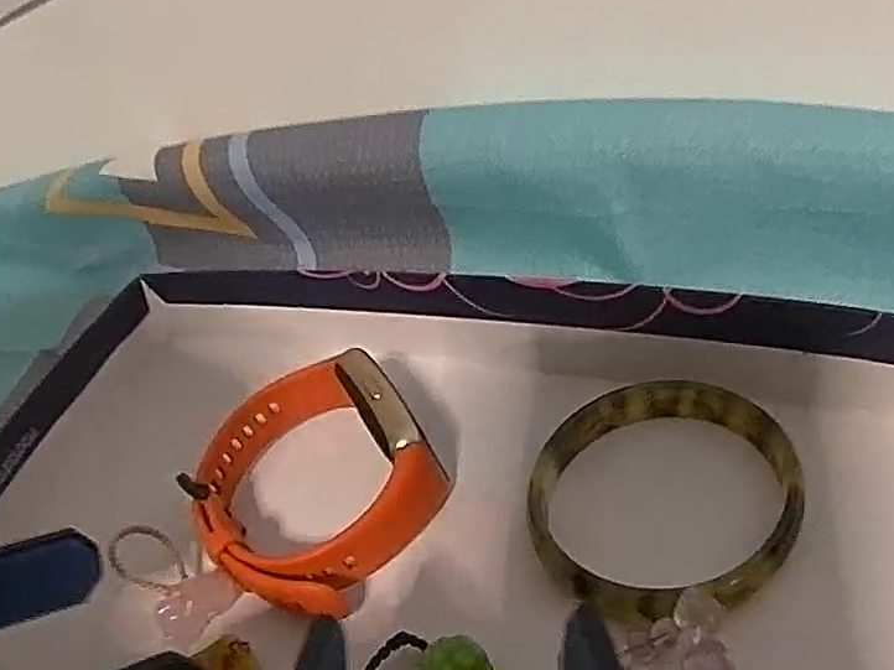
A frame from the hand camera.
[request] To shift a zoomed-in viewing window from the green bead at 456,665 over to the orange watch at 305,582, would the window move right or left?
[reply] left
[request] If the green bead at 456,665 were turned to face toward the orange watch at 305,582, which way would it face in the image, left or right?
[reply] left
